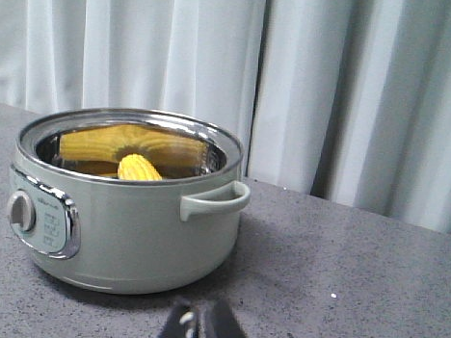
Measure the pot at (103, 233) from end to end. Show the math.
Actual span ≈ 22.6 cm
Endpoints: (8, 201), (248, 201)
Span in pixels = 248 − 8 = 240 px
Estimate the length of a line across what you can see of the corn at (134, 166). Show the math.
Actual span ≈ 4.2 cm
Endpoints: (119, 166), (154, 168)
Span in pixels = √((154 − 119)² + (168 − 166)²) = 35 px
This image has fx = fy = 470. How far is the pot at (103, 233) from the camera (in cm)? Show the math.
Depth = focal length × actual span ÷ span in pixels = 470 × 22.6 ÷ 240 = 44.3 cm
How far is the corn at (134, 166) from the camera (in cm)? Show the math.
Depth = focal length × actual span ÷ span in pixels = 470 × 4.2 ÷ 35 = 56.4 cm
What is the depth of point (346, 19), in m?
0.68
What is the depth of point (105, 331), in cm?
43.1
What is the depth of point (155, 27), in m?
0.83
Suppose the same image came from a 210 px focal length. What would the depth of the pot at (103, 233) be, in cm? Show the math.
Depth = focal length × actual span ÷ span in pixels = 210 × 22.6 ÷ 240 = 19.8 cm
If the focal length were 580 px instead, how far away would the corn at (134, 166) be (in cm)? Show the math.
Depth = focal length × actual span ÷ span in pixels = 580 × 4.2 ÷ 35 = 69.6 cm
